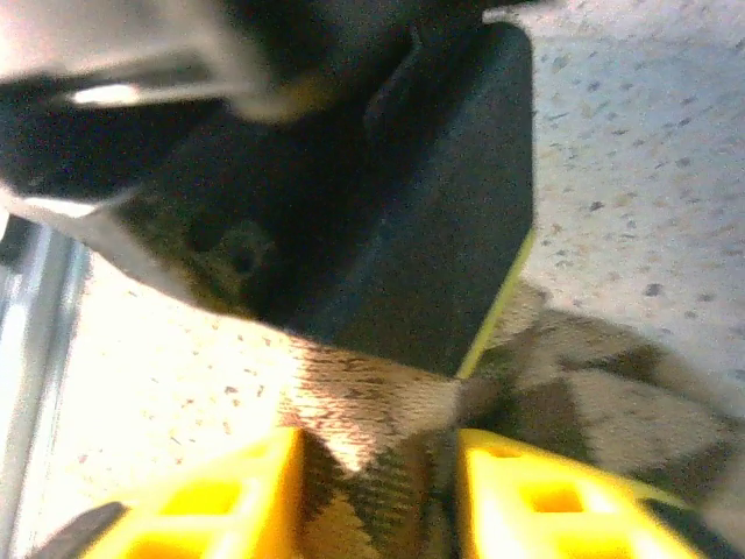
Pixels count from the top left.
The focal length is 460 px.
lateral/vertical alignment correction for the dark blurred block near (408, 210)
A rough figure will do. Say it as you would aloud.
Right by zero centimetres, up by six centimetres
